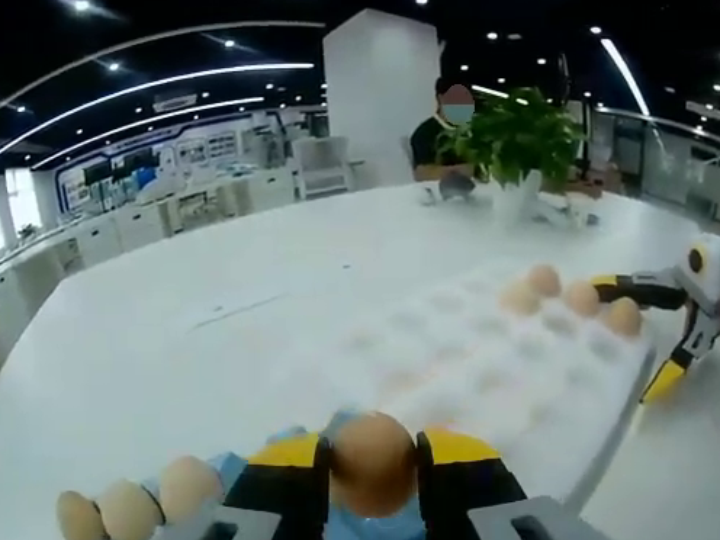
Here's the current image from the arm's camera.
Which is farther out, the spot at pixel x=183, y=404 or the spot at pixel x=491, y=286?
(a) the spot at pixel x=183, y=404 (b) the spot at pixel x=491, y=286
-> b
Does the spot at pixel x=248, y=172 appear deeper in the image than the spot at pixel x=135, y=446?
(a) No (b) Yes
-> b
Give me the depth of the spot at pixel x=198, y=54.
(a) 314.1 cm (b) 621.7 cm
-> a
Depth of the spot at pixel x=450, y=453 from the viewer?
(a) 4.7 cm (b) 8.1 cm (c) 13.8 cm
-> b
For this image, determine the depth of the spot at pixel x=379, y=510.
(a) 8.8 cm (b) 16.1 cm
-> a
